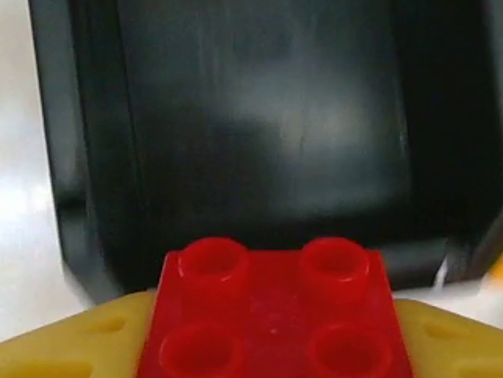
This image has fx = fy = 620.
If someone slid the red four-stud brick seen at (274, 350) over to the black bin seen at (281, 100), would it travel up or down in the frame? up
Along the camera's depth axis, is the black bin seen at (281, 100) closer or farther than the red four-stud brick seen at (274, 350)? farther
